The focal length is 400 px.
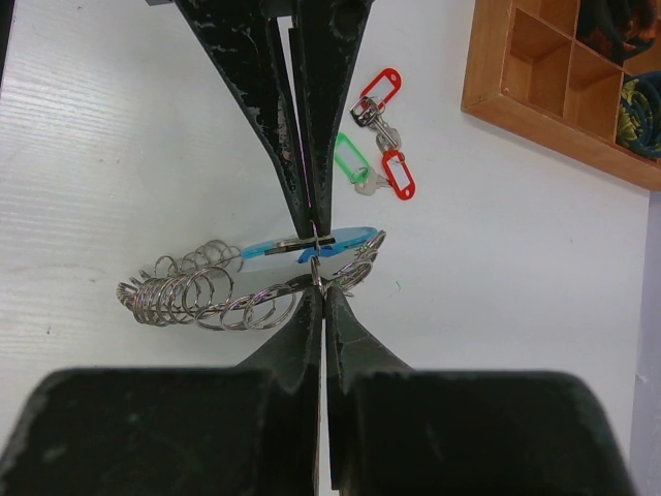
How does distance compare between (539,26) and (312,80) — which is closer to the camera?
(312,80)

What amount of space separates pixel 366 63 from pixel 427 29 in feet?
0.263

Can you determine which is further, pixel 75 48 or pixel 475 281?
pixel 475 281

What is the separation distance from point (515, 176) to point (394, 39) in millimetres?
191

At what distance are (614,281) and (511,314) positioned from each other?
18.4 cm

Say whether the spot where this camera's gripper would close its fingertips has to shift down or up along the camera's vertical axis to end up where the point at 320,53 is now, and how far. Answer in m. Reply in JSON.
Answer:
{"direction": "up", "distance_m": 0.064}

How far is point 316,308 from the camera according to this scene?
0.119 metres

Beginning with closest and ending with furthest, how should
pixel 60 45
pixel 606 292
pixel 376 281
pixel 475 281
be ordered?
pixel 60 45, pixel 376 281, pixel 475 281, pixel 606 292

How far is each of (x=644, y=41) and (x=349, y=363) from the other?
20.24 inches

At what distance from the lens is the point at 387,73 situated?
0.355 meters

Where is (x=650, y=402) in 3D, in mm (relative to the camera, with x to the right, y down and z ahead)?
(423, 203, 529)

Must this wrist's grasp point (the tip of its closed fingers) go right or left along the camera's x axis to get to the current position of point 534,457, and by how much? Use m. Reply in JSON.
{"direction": "right", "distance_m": 0.017}

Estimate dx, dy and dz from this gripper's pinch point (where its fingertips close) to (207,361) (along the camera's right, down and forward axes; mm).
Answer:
(-89, 65, 146)

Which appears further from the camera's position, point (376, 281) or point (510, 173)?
point (510, 173)

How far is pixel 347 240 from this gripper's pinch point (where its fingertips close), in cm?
2.6

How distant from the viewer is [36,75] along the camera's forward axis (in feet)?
0.822

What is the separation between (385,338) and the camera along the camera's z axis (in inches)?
14.20

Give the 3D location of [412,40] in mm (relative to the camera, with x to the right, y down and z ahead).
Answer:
(76, -193, 370)

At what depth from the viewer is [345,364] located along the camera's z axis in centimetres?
7.9

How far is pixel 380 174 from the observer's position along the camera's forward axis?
35.7 cm

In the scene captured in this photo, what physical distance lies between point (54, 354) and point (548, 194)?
48.2cm

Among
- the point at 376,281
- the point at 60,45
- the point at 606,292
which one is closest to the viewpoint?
the point at 60,45

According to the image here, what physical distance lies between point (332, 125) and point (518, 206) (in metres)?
0.376

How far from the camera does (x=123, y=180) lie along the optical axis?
10.68 inches

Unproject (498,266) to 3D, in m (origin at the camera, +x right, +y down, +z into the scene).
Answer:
(0.175, 0.017, 0.418)

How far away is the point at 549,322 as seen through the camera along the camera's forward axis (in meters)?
0.453

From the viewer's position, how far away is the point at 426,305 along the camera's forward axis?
37.9 cm
